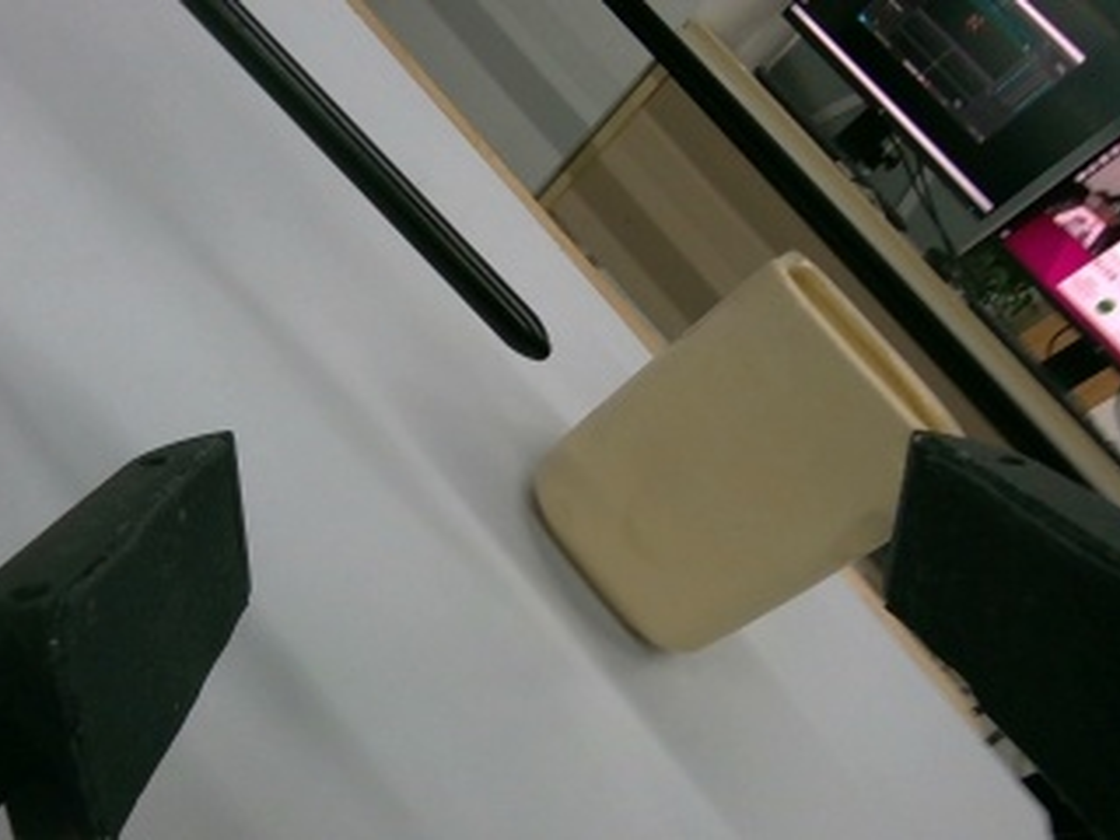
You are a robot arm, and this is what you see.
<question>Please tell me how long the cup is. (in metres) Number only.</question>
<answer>0.131</answer>
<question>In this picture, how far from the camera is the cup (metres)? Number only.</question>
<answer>0.215</answer>
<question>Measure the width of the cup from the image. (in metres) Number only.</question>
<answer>0.078</answer>
